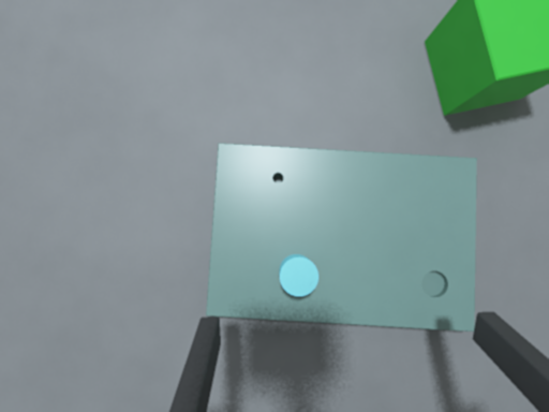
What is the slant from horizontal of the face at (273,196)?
0°
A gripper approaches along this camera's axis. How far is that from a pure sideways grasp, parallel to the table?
86°
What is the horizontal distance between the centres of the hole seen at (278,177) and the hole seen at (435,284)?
10.5 centimetres
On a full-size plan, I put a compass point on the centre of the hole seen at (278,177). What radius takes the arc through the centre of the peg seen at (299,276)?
5.3 centimetres
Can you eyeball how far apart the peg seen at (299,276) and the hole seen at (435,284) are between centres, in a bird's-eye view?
7.7 centimetres
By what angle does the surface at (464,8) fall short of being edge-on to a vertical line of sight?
0°
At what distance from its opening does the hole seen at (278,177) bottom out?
1.3 centimetres
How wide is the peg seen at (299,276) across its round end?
1.9 centimetres
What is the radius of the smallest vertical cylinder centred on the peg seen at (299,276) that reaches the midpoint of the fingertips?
2.5 centimetres
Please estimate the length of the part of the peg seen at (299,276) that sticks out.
2.0 centimetres
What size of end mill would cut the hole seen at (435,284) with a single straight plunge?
1.5 centimetres
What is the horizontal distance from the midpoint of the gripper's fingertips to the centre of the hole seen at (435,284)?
5.9 centimetres
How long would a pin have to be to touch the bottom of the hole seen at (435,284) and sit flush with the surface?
0.4 centimetres
